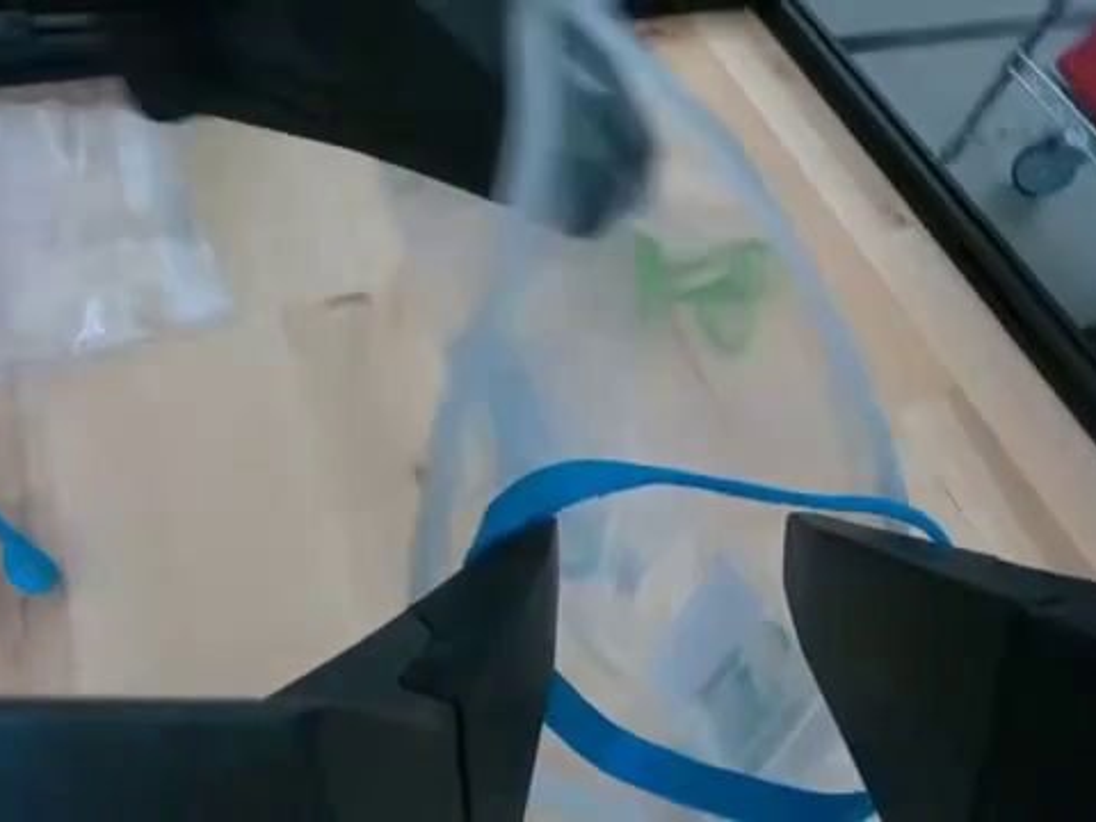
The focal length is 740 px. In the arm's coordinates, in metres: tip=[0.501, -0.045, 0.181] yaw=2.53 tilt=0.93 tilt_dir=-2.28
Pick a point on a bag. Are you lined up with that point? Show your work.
Bag: at (651, 350)
Spot straight below the gripper: (565, 738)
Gap right in the picture ~ 0.038 m
Gap up in the picture ~ 0.173 m
Picture right, in the arm's axes = (cos(yaw), sin(yaw)) = (cos(2.53), sin(2.53)) = (-0.819, 0.574)
Picture up, in the arm's axes = (-sin(yaw), cos(yaw)) = (-0.574, -0.819)
Move = gap right * picture right + gap up * picture up = 0.038 * (-0.819, 0.574) + 0.173 * (-0.574, -0.819) = (-0.130, -0.120) m
Goal = tip + move = (0.501, -0.045) + (-0.130, -0.120) = (0.371, -0.165) m
Distance to move = sqrt((-0.130)**2 + (-0.120)**2) = 0.177 m
Lined up (within 0.02 m)? 0.177 >= 0.02, so no
